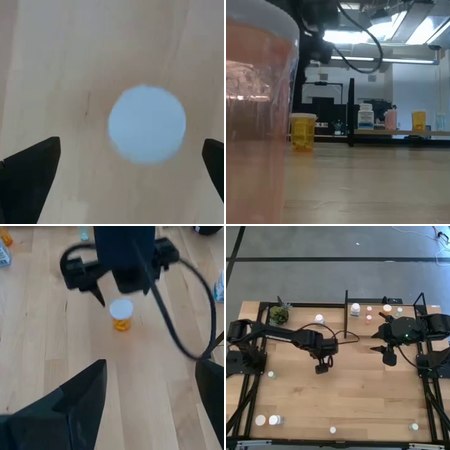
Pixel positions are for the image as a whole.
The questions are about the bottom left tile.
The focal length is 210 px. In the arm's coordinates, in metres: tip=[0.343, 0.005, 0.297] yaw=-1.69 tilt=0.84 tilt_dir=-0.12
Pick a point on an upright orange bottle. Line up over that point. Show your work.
Upright orange bottle: pixel (122, 316)
Spot straight below the gripper: (138, 420)
Error right in the picture ~ -0.030 m
Error up in the picture ~ 0.175 m
Picture right, in the arm's axes = (cos(yaw), sin(yaw)) = (cos(-1.69), sin(-1.69)) = (-0.119, -0.993)
Picture up, in the arm's axes = (-sin(yaw), cos(yaw)) = (0.993, -0.119)
Move = error right * picture right + error up * picture up = -0.030 * (-0.119, -0.993) + 0.175 * (0.993, -0.119) = (0.177, 0.009) m
Goal = tip + move = (0.343, 0.005) + (0.177, 0.009) = (0.520, 0.014) m
Distance to move = sqrt(0.177**2 + 0.009**2) = 0.177 m
Lined up before the move (within 0.02 m)? 0.177 >= 0.02, so no
